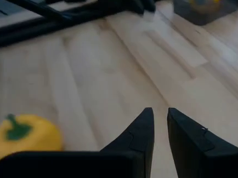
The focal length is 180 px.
> What tool-frame translation puts the tip on the loose pepper at pixel <22, 135>?
Left: 0.159 m / down: 0.078 m / forward: 0.082 m.
